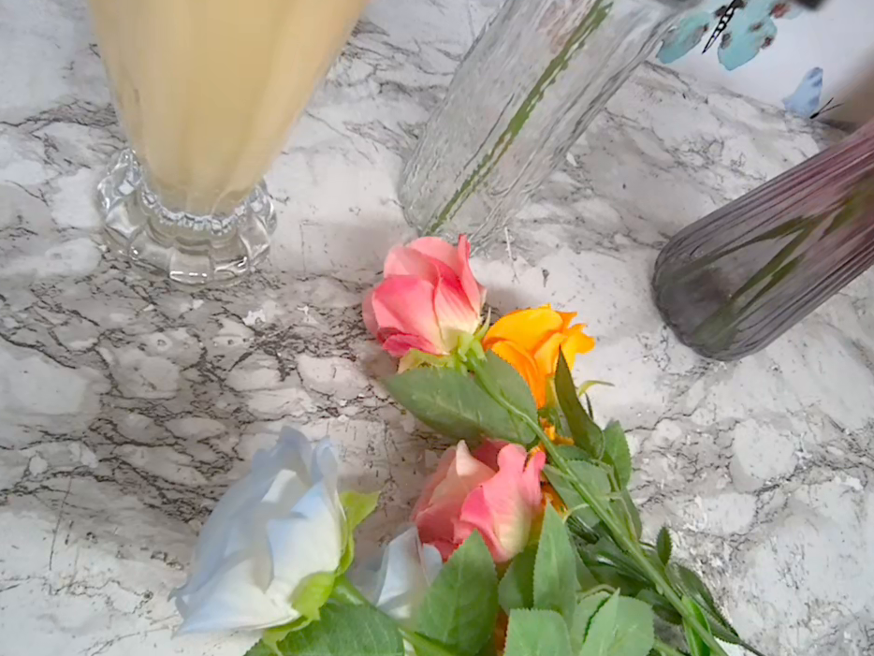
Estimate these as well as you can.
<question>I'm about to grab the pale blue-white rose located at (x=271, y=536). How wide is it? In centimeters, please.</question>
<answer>4.6 cm</answer>
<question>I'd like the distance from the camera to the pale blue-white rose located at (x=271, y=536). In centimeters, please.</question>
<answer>20.5 cm</answer>
